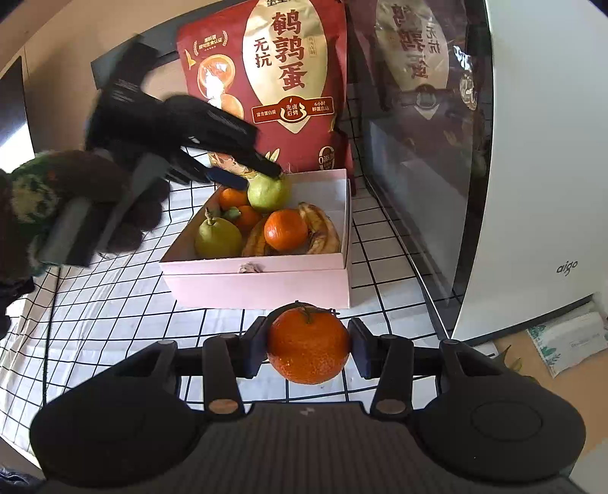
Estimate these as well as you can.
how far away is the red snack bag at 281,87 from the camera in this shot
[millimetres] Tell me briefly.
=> Its depth is about 346 mm.
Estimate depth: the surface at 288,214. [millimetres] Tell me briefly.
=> 339 mm from the camera.
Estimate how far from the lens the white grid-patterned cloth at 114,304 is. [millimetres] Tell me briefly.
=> Somewhere near 341 mm.
